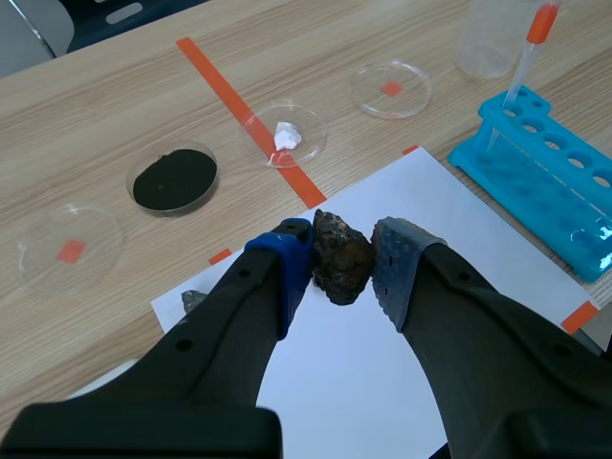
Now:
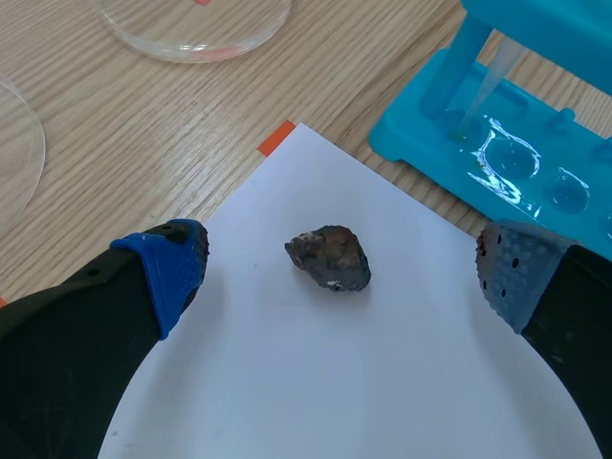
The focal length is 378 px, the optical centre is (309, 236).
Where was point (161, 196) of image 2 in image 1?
[363, 160]
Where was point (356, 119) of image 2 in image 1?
[444, 149]
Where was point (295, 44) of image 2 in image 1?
[425, 117]
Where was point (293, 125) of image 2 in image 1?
[417, 146]
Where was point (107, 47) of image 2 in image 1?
[351, 107]
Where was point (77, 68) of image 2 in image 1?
[340, 112]
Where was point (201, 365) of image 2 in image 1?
[367, 210]
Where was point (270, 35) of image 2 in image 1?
[416, 112]
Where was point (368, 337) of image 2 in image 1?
[427, 218]
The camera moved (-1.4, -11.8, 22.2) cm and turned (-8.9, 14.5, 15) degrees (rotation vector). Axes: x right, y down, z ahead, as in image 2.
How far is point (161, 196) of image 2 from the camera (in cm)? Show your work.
In image 1: (363, 160)
Lens distortion: small
With the camera's turn undone = (363, 160) rotated by (8.9, -14.5, -15) degrees = (237, 97)
Shift in y = 97 - 196 = -99 px
Pixels from centre = 97 - 236 = -139 px
Depth = (focal length × move down - pixels from centre × move ahead) / shift = (378 × (-11.8) - (-139) × 22.2) / (-99) = (-4460.4 - (-3085.8)) / (-99) = -1374.6 / (-99) = 13.9 cm
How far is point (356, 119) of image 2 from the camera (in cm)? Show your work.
In image 1: (444, 149)
Lens distortion: small
With the camera's turn undone = (444, 149) rotated by (8.9, -14.5, -15) degrees = (314, 70)
Shift in y = 70 - 119 = -49 px
Pixels from centre = 70 - 236 = -166 px
Depth = (focal length × move down - pixels from centre × move ahead) / shift = (378 × (-11.8) - (-166) × 22.2) / (-49) = (-4460.4 - (-3685.2)) / (-49) = -775.2 / (-49) = 15.8 cm
